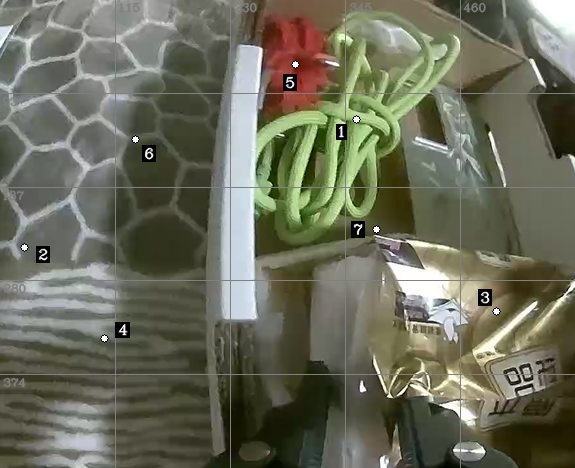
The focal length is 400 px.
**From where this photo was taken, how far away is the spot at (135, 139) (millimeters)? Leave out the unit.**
171

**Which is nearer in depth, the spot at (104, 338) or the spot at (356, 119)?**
spot at (104, 338)

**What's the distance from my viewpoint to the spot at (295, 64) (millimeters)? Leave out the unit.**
148

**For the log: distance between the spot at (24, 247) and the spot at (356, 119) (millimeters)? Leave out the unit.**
148

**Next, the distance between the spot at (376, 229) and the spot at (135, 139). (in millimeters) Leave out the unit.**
120

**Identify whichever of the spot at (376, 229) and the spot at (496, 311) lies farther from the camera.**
spot at (376, 229)

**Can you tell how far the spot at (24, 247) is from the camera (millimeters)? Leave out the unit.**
139

